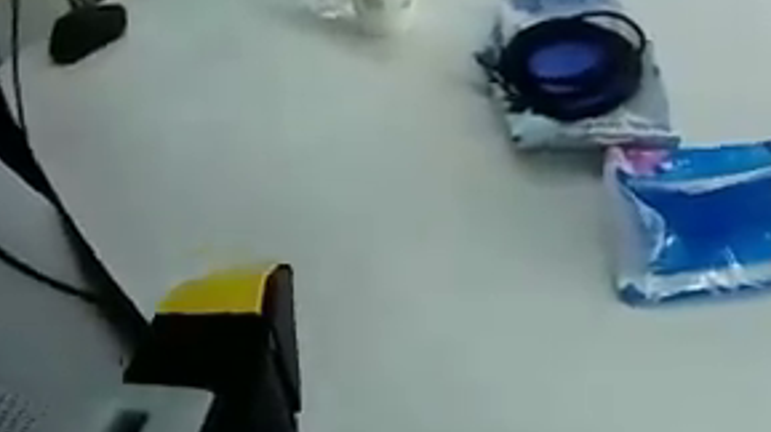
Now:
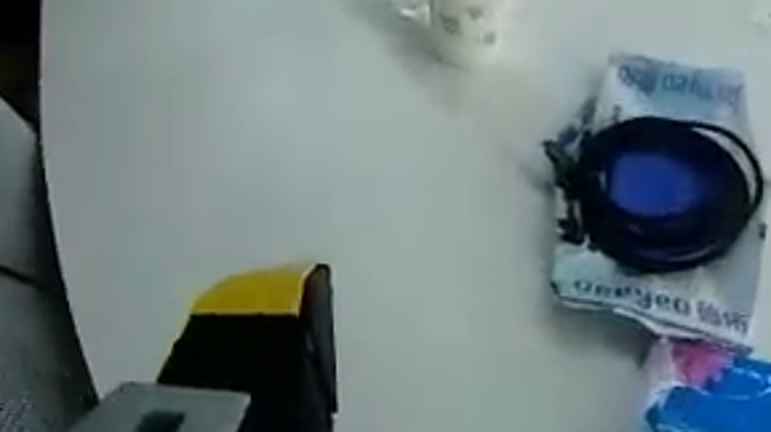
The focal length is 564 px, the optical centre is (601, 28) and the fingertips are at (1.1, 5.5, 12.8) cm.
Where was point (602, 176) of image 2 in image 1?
[525, 63]
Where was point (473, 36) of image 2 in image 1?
[393, 3]
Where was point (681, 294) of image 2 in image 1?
[612, 120]
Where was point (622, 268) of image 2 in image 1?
[562, 121]
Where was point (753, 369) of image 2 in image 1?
[689, 157]
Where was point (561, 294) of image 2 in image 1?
[523, 141]
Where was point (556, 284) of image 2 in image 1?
[516, 137]
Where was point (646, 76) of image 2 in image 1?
out of view
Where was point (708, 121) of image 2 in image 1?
[591, 10]
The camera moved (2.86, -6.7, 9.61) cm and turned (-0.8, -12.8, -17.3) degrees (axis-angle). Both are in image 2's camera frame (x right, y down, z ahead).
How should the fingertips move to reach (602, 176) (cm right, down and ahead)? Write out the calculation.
Same point in image 1: (525, 63)
Lens distortion: small
Corrected for the turn = (525, 63) rotated by (0.8, 12.8, 17.3) degrees = (644, 50)
Shift in y = 50 - 176 = -126 px
Pixels from centre = 50 - 28 = 22 px
Depth = (focal length * move down - pixels from centre * move ahead) / shift = (564 * (-6.7) - 22 * 9.61) / (-126) = (-3778.8 - 211.42) / (-126) = -3990.22 / (-126) = 31.7 cm
Right of the camera: about 0.0 cm
Down from the camera: about 8.5 cm
Offset = (right, down, depth) - fingertips = (0.0, 8.5, 31.7) - (1.1, 5.5, 12.8) = (-1.1, 3.0, 18.9) cm
Would closing now pinch that exact spot? no
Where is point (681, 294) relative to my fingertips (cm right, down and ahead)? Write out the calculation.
Same point in image 1: (612, 120)
Lens distortion: too large to triangulate
Estimated depth: about 25.6 cm
Right of the camera: about 4.0 cm
Down from the camera: about 13.2 cm
Offset = (right, down, depth) - fingertips = (4.0, 13.2, 25.6) - (1.1, 5.5, 12.8) = (2.9, 7.7, 12.8) cm
Would closing now pinch that exact spot? no
